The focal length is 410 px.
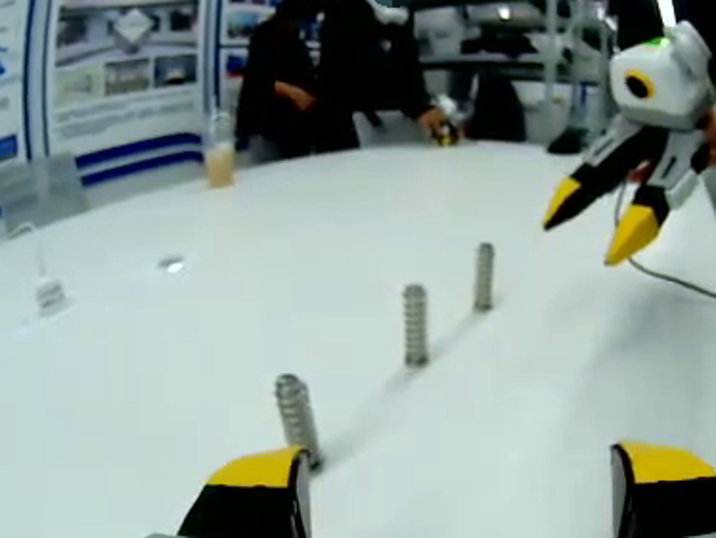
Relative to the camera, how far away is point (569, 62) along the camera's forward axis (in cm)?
219.4

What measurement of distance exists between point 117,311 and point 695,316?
0.563 m

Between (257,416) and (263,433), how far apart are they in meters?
0.016

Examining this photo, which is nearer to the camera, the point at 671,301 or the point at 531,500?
the point at 531,500

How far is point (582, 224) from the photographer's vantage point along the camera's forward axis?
20.78 inches

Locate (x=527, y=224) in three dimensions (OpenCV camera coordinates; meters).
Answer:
(0.239, -0.063, 0.539)

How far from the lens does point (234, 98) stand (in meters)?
2.174

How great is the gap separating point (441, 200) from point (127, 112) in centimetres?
185.7

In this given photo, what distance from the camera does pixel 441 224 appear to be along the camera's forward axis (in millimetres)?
555

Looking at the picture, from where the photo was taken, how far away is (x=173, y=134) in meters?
1.973

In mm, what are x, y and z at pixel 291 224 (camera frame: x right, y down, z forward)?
(-98, -63, 590)

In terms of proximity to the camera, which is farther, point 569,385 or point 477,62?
point 477,62

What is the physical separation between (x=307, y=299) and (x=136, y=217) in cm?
55.0

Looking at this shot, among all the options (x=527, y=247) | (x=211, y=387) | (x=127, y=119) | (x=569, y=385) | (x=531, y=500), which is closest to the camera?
(x=531, y=500)

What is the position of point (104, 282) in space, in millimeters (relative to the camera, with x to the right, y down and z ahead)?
(-320, 17, 435)

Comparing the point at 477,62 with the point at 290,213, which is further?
the point at 477,62

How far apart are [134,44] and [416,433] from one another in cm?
224.2

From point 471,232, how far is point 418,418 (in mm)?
343

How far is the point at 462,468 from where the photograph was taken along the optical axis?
0.603 ft

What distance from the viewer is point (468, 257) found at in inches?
17.29

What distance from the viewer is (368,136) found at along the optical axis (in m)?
1.495

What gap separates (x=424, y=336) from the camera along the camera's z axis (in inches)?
10.13

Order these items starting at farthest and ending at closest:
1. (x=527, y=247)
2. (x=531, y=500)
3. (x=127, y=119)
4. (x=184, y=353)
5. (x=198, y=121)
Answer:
1. (x=198, y=121)
2. (x=127, y=119)
3. (x=527, y=247)
4. (x=184, y=353)
5. (x=531, y=500)
